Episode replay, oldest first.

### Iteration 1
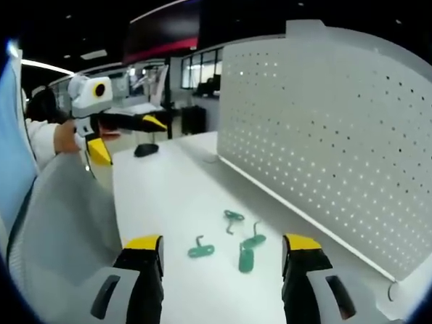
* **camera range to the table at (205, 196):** 36.0 cm
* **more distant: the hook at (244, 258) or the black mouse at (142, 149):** the black mouse
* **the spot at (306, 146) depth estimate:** 26.2 cm
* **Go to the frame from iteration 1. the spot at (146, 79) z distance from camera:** 384.1 cm

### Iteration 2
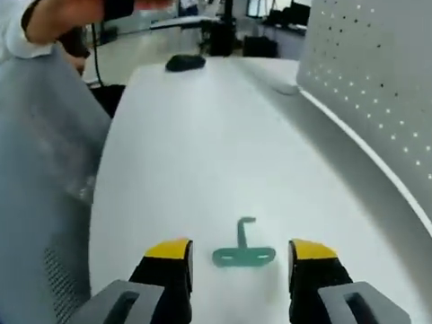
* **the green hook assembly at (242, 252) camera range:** 12.1 cm
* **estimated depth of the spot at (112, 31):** 383.1 cm
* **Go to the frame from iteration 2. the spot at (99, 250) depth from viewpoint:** 12.9 cm
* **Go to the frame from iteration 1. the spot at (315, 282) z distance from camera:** 4.0 cm
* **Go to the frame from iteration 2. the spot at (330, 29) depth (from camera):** 21.8 cm
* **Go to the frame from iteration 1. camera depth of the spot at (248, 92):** 35.0 cm
